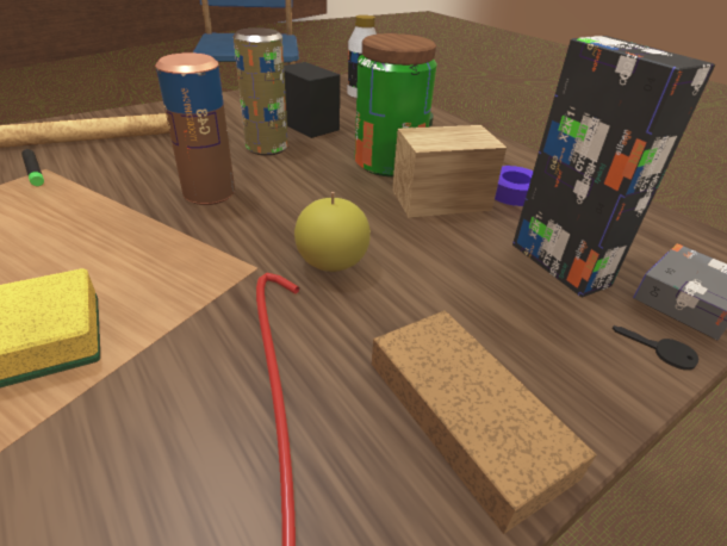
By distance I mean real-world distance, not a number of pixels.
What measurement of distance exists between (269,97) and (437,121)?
0.276 meters

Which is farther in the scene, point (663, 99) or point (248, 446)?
point (663, 99)

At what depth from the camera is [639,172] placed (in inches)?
12.70

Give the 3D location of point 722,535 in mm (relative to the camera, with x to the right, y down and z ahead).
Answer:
(714, 523, 946)

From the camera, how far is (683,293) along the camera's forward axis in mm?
360

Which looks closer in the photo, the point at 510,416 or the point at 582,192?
the point at 510,416

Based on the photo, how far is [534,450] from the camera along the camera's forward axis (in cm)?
24.7

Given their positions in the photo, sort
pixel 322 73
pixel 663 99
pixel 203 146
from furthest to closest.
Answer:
pixel 322 73 → pixel 203 146 → pixel 663 99

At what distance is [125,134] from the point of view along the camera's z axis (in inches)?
23.45

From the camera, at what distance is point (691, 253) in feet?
1.317

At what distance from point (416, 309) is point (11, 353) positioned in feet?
0.877

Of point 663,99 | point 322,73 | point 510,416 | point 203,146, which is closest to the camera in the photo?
point 510,416

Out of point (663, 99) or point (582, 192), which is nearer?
point (663, 99)

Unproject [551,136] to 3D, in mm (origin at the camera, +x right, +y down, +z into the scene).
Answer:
(148, -108, 375)

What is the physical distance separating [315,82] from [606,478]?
0.520m

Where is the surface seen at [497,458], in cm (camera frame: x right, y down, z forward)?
(6.8, 9.5, 24.2)

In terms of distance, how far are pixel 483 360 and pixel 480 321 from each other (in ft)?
0.232

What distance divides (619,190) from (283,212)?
11.70 inches

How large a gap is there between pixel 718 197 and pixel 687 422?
1447 mm

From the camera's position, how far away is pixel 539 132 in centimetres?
267.6

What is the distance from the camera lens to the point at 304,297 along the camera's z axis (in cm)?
37.4

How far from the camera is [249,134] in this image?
0.566m

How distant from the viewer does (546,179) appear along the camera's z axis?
39.0 cm
